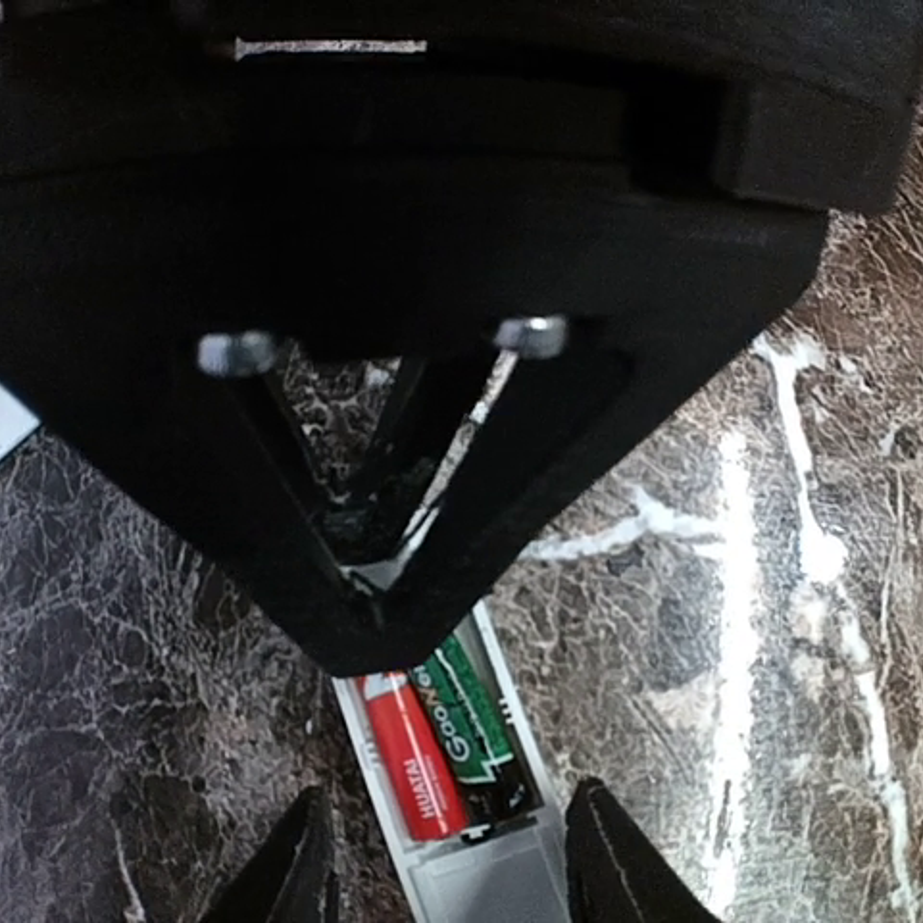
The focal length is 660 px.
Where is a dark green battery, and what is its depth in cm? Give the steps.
Position in the image: (464, 716)
Opposite edges: (442, 743), (501, 718)
Span in pixels = sqrt((501 - 442)^2 + (743 - 718)^2) = 64 px
Actual span ≈ 1.0 cm
Distance from the camera = focal length * actual span / span in pixels = 660 * 1.0 / 64 = 10.3 cm
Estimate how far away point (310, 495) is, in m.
0.097
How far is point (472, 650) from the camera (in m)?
0.107
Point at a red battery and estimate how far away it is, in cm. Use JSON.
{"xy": [422, 779], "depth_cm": 9.9}
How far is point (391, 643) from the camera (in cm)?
8.8
